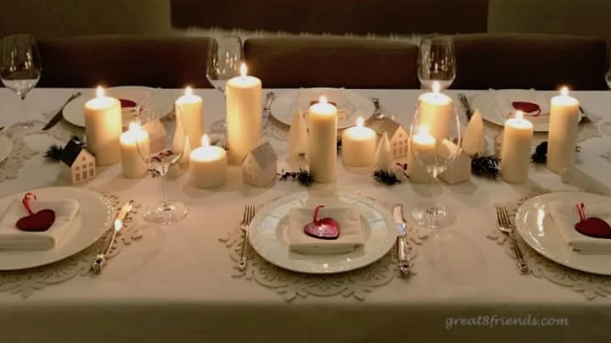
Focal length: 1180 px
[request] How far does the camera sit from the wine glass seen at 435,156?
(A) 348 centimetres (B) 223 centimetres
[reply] B
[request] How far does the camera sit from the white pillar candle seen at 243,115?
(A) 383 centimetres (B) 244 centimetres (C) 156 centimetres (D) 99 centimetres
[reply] B
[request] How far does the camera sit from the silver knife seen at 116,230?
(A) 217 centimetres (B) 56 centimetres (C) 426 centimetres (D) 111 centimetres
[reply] A
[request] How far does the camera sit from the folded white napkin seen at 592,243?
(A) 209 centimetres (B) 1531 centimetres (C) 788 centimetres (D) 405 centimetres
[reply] A
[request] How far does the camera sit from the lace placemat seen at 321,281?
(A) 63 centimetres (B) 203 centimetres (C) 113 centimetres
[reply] B
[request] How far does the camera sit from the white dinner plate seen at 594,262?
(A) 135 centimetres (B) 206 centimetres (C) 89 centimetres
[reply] B
